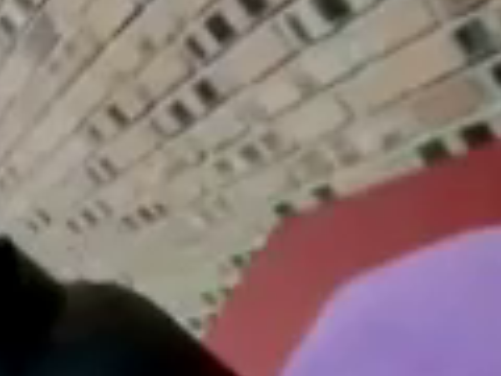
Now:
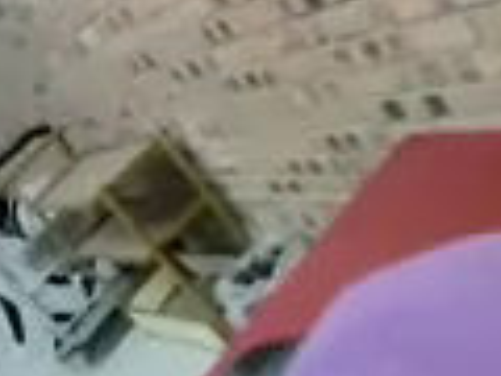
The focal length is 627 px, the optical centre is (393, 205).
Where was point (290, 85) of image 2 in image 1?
[182, 211]
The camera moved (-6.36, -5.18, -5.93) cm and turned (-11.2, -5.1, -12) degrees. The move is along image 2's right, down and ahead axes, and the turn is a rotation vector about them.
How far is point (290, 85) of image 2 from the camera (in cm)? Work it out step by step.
Match in image 1: (182, 211)
Lens distortion: too large to triangulate
Estimated depth ≈ 122.6 cm
